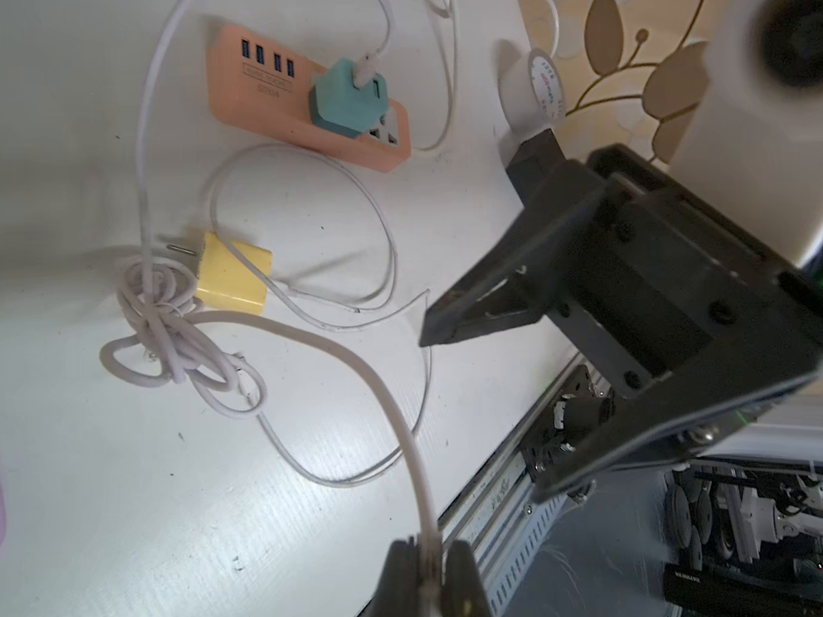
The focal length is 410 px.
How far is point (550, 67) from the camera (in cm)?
53.6
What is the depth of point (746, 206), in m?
0.139
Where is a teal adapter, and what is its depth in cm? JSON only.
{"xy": [349, 109], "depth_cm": 28.3}
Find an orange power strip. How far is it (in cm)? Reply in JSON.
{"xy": [260, 76], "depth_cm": 27.2}
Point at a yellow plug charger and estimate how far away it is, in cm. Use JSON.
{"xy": [232, 289], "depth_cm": 25.1}
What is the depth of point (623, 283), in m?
0.171
